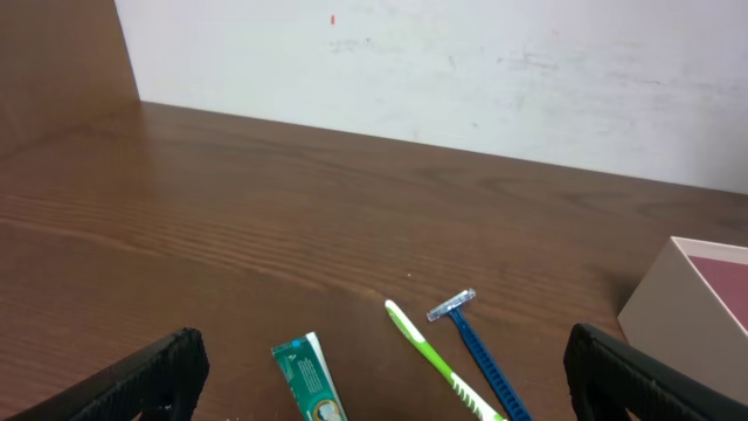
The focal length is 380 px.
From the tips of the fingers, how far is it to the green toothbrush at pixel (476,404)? Around 0.187 m.
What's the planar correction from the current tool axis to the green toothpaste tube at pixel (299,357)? Left: 0.053 m, down: 0.135 m.
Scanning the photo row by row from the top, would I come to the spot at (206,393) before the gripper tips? No.
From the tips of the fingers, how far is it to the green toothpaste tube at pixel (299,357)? Around 0.189 m.
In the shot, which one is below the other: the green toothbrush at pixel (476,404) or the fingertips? The green toothbrush at pixel (476,404).
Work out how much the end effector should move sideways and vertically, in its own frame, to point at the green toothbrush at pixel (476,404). Right: 0.065 m, down: 0.148 m.
